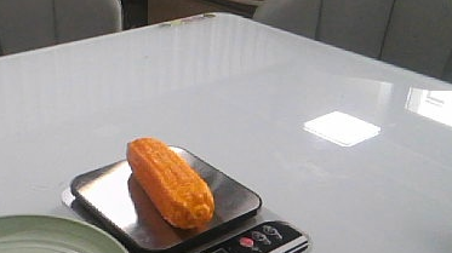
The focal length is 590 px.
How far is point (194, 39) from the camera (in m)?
1.046
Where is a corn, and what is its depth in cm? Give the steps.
Location: (182, 197)
Edges: (149, 197), (189, 166)
Span in the image = √((189 − 149)² + (197 − 166)²) = 51 px
Real span ≈ 4.4 cm
Distance = focal length × real span / span in the image = 590 × 4.4 / 51 = 50.9 cm
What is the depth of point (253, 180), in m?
0.641
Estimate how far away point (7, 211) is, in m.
0.585
